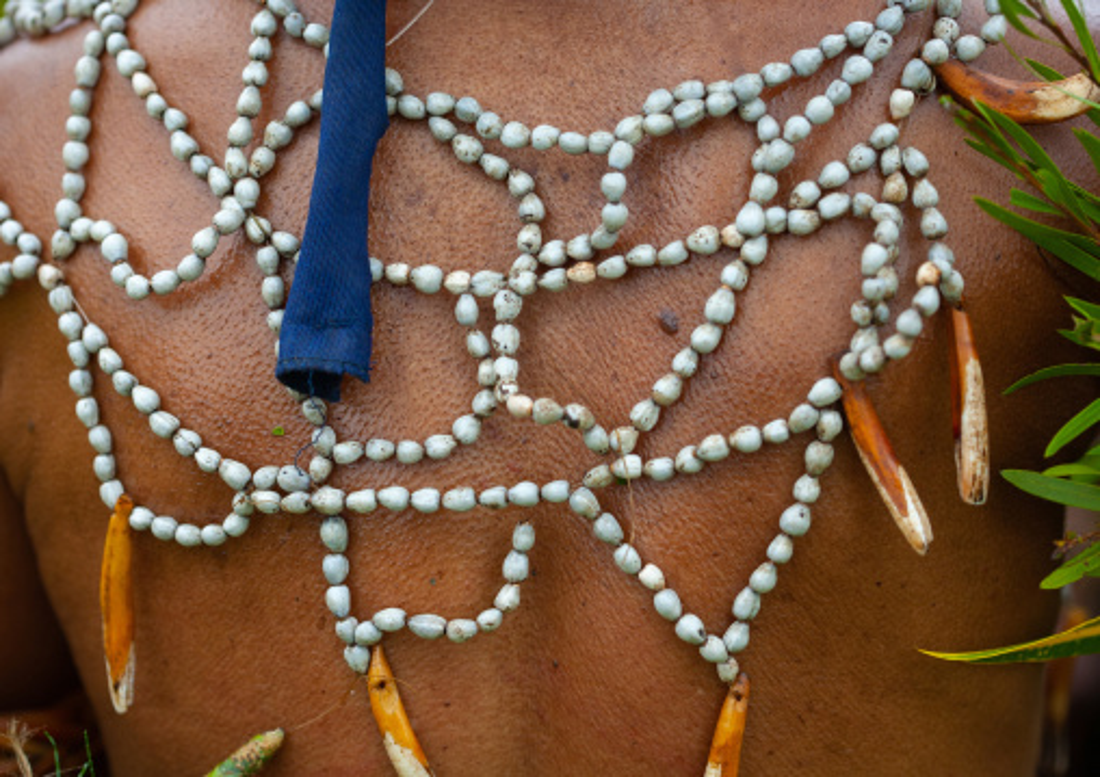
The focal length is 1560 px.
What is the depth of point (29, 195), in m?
0.552
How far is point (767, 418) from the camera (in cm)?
49.4
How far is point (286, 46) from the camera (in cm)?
53.1
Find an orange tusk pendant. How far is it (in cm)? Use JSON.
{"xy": [120, 607], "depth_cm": 52.8}
